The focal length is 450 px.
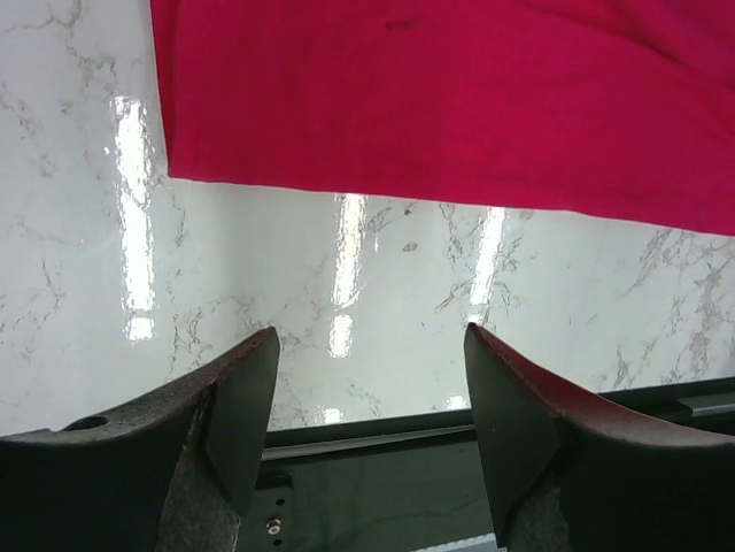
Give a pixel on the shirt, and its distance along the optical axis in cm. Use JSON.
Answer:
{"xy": [459, 92], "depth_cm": 27.6}

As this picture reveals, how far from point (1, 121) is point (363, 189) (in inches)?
7.25

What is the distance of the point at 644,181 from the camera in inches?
13.70

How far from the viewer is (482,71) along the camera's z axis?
27.6cm

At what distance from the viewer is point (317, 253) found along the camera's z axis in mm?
287

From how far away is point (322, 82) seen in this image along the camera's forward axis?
0.25m

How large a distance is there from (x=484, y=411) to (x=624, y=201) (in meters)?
0.30

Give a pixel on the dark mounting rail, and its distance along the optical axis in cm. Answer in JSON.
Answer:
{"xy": [368, 443], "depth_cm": 35.6}

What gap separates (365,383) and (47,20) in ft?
0.91

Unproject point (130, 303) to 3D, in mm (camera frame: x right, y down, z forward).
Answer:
(-142, 15, 260)

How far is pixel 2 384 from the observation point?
0.25 m

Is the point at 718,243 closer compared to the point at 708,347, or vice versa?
the point at 718,243

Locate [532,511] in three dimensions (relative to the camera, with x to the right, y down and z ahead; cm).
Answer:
(3.0, 4.4, 8.4)

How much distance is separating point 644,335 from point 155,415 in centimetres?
45.2

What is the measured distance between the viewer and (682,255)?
39.8 cm

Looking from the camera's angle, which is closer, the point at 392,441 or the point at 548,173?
the point at 548,173

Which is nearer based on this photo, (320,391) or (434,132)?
(434,132)

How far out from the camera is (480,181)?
0.30m

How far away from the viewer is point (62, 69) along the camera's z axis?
0.21 m
